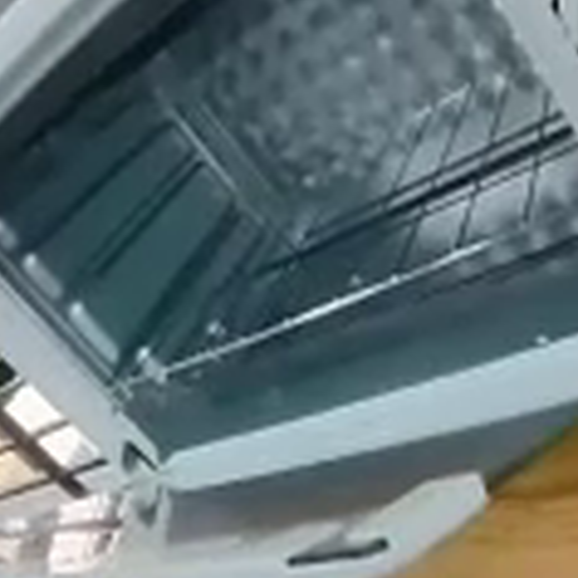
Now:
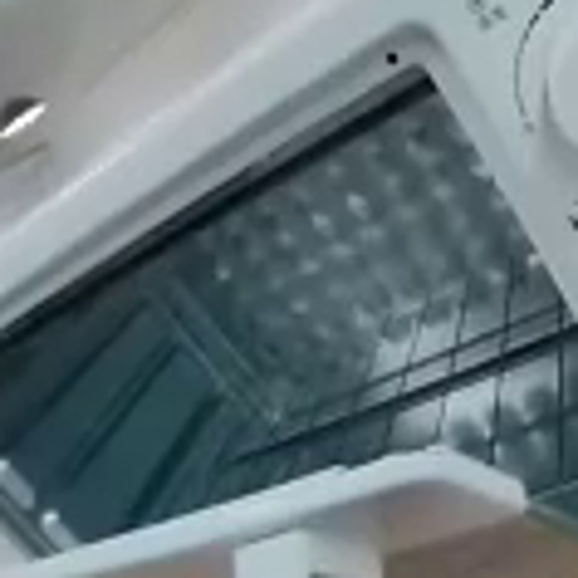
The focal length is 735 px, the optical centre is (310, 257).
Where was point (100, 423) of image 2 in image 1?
[125, 227]
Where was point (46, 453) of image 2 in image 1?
[73, 250]
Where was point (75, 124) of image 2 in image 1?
hidden
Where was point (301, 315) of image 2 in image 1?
[314, 128]
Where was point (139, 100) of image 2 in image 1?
out of view
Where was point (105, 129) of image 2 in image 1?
hidden
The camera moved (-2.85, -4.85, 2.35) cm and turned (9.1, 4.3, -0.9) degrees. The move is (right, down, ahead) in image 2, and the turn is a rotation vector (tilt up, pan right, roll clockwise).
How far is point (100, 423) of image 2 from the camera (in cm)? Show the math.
Match in image 1: (125, 227)
Lens distortion: too large to triangulate
Depth by eye ~ 44.4 cm
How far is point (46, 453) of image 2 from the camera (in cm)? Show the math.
Match in image 1: (73, 250)
Lens distortion: too large to triangulate
Depth by eye ~ 40.3 cm
